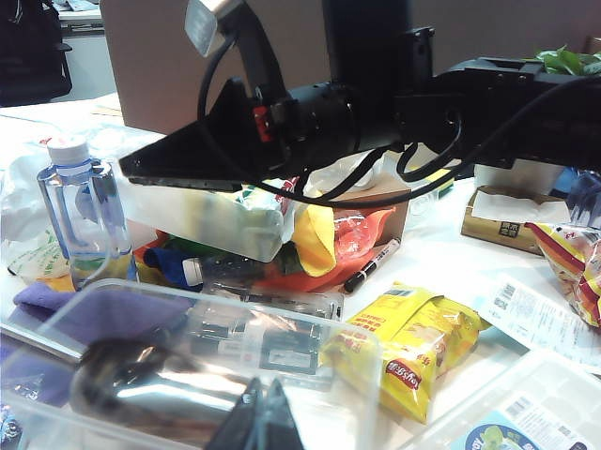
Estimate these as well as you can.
Is the gap between the camera and the point at [79, 131] smaller than 10 inches? Answer: no
Report the depth value at the point at [469, 236]. Report lengths in inches. Answer: 27.0 inches
How far is the point at [45, 418] from me, looking through this camera? Report lengths in inches. Answer: 12.2 inches
